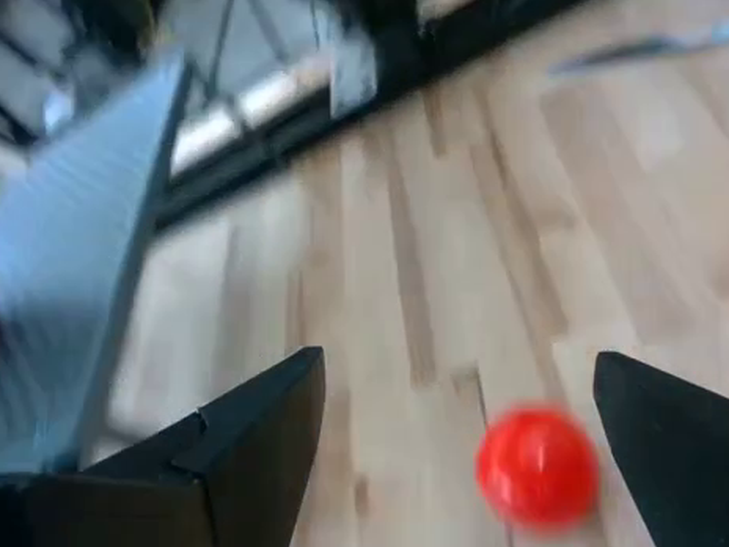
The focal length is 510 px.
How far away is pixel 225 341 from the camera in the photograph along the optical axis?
428 millimetres

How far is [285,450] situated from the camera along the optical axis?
84 millimetres

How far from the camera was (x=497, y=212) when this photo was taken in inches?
13.45

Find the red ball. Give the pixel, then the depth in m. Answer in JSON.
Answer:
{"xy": [536, 467], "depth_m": 0.205}

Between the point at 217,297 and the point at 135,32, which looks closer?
the point at 217,297

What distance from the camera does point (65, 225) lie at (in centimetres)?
36.6

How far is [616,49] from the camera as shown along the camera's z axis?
358 mm

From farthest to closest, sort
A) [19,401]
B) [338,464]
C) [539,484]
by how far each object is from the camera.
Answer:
[338,464]
[19,401]
[539,484]

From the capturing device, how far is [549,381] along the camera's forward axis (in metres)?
0.26

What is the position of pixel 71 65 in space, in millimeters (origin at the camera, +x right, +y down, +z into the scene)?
(-2180, -1561, 4044)

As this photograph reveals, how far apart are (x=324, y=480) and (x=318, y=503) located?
13 mm

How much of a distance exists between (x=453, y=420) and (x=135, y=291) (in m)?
0.19

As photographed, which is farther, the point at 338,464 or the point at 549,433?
the point at 338,464

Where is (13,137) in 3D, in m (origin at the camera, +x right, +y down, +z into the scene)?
(-2.463, -0.958, 3.842)

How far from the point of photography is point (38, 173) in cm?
45.9

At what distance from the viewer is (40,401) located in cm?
26.0

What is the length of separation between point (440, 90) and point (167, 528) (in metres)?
0.45

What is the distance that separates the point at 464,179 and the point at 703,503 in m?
0.33
